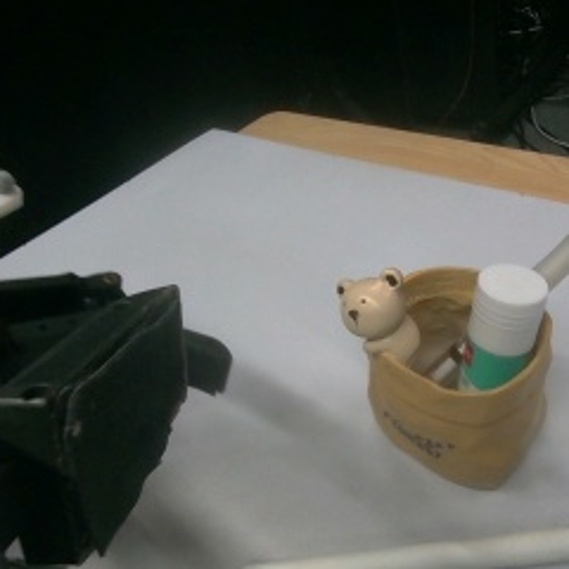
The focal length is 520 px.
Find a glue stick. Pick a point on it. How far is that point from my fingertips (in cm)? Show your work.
Where the fingertips would meet: pixel (395, 323), depth ≈ 11.2 cm
Glue stick: pixel (510, 290), depth ≈ 18.5 cm
Ahead = object depth - fingertip depth = 18.5 - 11.2 = 7.3 cm
Right of the fingertips ≈ 4.7 cm
Down from the fingertips ≈ -0.7 cm
Distance = √(ahead² + right² + down²) = √(7.3² + 4.7² + (-0.7)²) = 8.7 cm
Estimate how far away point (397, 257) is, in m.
0.38
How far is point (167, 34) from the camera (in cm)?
114.5
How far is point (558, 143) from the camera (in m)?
1.61
